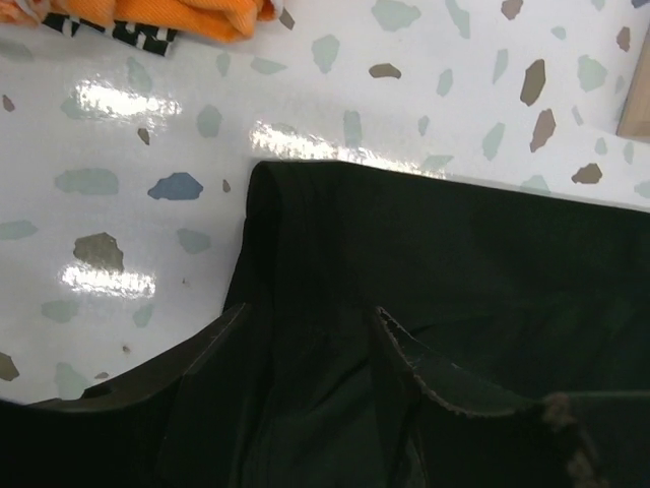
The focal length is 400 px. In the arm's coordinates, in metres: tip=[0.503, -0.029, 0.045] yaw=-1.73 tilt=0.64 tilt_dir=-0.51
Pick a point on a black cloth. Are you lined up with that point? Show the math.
Black cloth: pixel (524, 287)
Where the gripper would land, going straight down: (295, 286)
Error right in the image ≈ 0.122 m
Error up in the image ≈ -0.011 m
Image right, in the arm's axes = (cos(yaw), sin(yaw)) = (cos(-1.73), sin(-1.73)) = (-0.159, -0.987)
Image up, in the arm's axes = (-sin(yaw), cos(yaw)) = (0.987, -0.159)
Move = error right × image right + error up × image up = 0.122 × (-0.159, -0.987) + (-0.011) × (0.987, -0.159) = (-0.030, -0.119) m
Target = tip + move = (0.503, -0.029) + (-0.030, -0.119) = (0.473, -0.148) m
Length of the move = √((-0.030)² + (-0.119)²) = 0.123 m
Lined up (within 0.02 m)? 0.123 ≥ 0.02, so no
